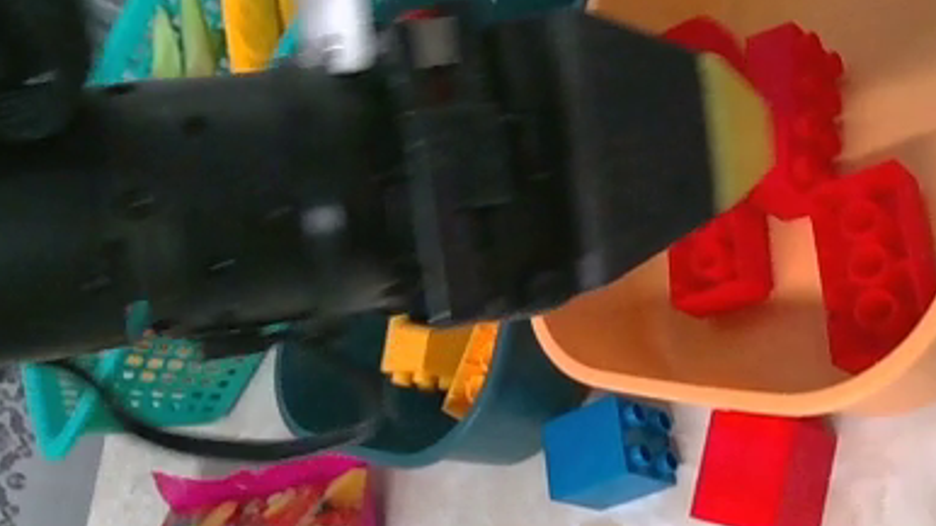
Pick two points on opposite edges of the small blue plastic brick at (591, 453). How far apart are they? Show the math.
True size: about 4.9 cm
Opposite edges: (546, 462), (670, 440)
Size in pixels = sqrt((670 - 546)^2 + (462 - 440)^2) = 126 px
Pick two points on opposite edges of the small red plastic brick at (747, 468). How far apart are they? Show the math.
True size: about 4.2 cm
Opposite edges: (700, 459), (826, 484)
Size in pixels = sqrt((826 - 700)^2 + (484 - 459)^2) = 128 px
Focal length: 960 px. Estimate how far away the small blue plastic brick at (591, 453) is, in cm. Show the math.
Depth = focal length * true size / size in pixels = 960 * 4.9 / 126 = 37.3 cm
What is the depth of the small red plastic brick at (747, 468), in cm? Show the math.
Depth = focal length * true size / size in pixels = 960 * 4.2 / 128 = 31.5 cm
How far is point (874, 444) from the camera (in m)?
0.317
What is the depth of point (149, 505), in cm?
67.9
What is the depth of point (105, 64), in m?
0.662
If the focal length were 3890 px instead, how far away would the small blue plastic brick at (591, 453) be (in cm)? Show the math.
Depth = focal length * true size / size in pixels = 3890 * 4.9 / 126 = 151.3 cm
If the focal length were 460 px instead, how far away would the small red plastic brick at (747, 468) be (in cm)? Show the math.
Depth = focal length * true size / size in pixels = 460 * 4.2 / 128 = 15.1 cm
